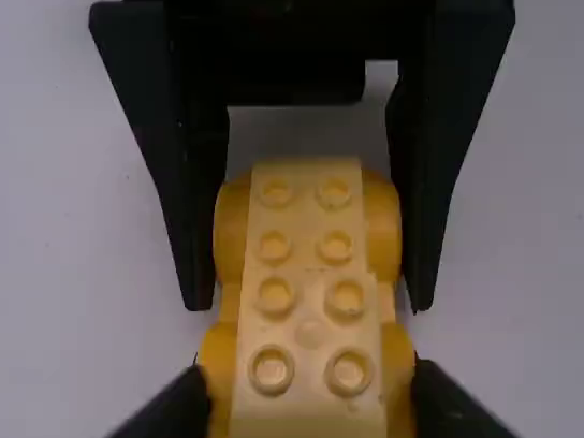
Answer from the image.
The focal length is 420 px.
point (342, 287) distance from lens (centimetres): 9.7
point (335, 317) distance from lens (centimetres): 9.2
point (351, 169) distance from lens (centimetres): 11.7
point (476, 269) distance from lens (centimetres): 14.5
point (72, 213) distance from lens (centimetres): 16.4
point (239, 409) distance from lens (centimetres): 8.4
